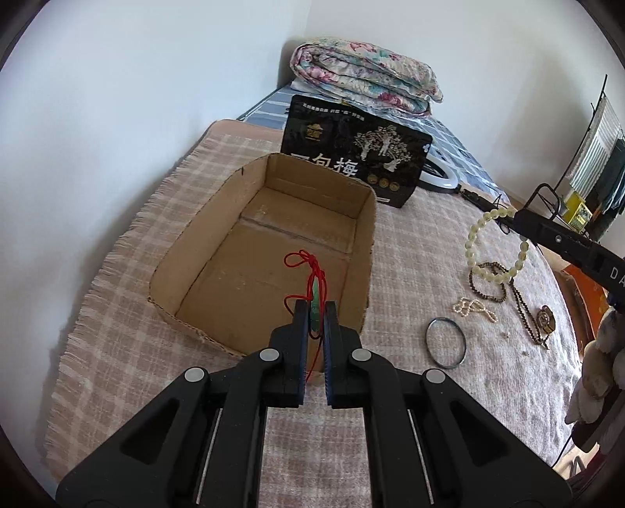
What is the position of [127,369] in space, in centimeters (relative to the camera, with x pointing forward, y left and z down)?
(15.7, 17.8, 11.9)

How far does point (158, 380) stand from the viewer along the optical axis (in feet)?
0.533

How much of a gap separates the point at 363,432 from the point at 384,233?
0.274 meters

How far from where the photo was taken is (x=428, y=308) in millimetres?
278

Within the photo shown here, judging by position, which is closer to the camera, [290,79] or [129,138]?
[129,138]

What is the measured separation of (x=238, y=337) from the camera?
204 mm

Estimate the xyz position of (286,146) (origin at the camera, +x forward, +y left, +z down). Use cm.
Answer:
(35.6, 4.1, -15.7)

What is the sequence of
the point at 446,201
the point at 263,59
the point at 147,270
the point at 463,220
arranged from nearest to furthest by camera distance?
the point at 147,270 → the point at 463,220 → the point at 446,201 → the point at 263,59

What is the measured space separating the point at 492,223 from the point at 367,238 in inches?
17.50

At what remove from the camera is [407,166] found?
14.13 inches

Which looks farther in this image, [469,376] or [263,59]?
[263,59]

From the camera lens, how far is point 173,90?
28.0cm

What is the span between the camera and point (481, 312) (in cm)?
28.9

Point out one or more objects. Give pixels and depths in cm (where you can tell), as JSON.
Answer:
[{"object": "thin red cord", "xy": [313, 264]}, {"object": "thin dark ring bangle", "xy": [446, 342]}, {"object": "open brown cardboard box", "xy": [364, 249], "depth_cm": 26.1}, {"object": "pink checked blanket", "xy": [410, 281], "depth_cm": 30.4}]

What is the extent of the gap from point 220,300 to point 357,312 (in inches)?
5.23

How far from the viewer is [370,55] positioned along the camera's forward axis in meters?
0.780

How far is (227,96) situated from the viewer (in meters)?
0.496

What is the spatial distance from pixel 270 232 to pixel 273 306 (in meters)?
0.102
